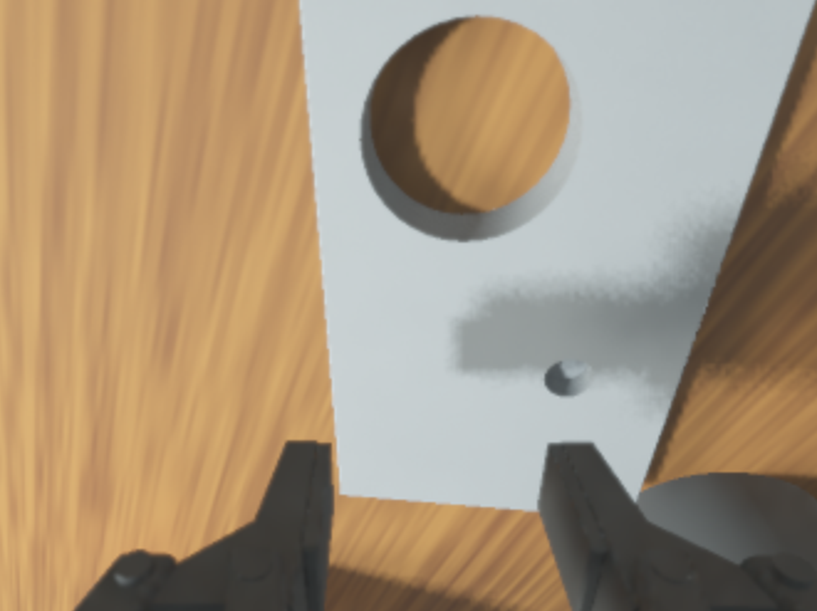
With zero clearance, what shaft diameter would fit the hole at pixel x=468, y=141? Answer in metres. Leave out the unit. 0.041
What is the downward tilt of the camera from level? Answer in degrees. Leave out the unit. 59
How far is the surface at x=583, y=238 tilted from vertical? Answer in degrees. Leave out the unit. 90
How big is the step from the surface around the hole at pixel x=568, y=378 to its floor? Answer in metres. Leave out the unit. 0.007
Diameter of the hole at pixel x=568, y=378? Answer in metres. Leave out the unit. 0.011
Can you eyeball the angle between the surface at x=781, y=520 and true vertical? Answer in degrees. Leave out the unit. 5
